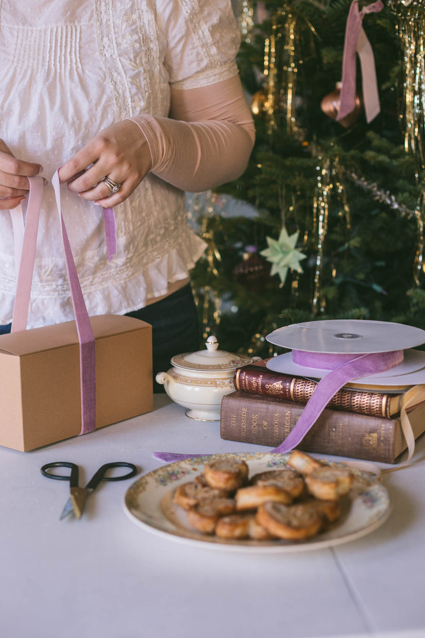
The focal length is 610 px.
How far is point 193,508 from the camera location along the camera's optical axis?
1.61 feet

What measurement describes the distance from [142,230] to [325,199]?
0.78 m

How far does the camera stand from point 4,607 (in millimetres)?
423

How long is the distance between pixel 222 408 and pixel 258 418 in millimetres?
48

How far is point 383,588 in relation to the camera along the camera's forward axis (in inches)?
17.1

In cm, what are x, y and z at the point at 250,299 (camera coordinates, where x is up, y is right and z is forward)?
(6, 12, 187)

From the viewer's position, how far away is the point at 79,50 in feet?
2.96

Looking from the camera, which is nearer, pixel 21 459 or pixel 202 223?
pixel 21 459

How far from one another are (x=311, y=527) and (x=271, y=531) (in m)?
0.03

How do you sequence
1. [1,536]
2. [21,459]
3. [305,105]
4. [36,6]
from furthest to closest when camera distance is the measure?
[305,105] → [36,6] → [21,459] → [1,536]

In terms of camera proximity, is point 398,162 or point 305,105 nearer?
point 398,162

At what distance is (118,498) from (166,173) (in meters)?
0.54

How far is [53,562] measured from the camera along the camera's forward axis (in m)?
0.48

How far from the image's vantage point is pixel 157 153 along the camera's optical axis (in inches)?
34.3

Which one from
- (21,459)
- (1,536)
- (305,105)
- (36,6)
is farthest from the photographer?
(305,105)

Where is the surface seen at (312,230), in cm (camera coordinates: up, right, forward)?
(25, 29, 173)

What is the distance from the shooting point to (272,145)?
5.83 feet

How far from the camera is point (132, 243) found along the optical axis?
38.6 inches

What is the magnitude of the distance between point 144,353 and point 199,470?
29 cm

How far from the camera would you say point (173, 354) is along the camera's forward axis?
1.08 meters

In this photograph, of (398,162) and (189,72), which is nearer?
(189,72)

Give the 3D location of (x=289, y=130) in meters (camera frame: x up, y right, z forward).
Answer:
(0.54, 0.22, 1.74)

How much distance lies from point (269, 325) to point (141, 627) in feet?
5.01
